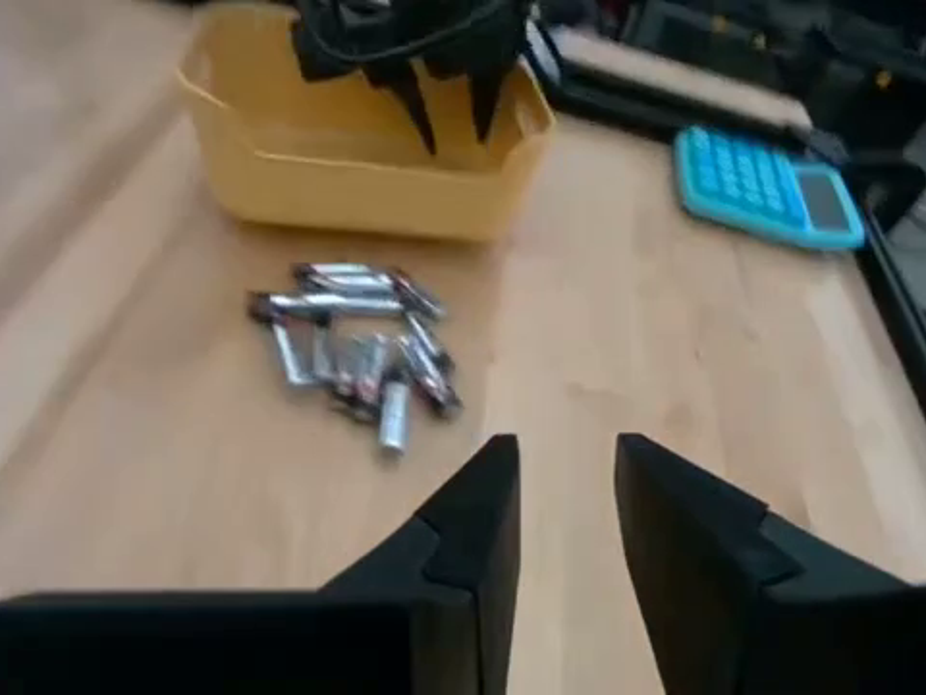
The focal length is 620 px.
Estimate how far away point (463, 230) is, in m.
0.386
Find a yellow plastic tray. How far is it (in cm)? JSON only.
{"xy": [319, 163], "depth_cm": 33.5}
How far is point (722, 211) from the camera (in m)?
0.490
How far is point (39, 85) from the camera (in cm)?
40.6
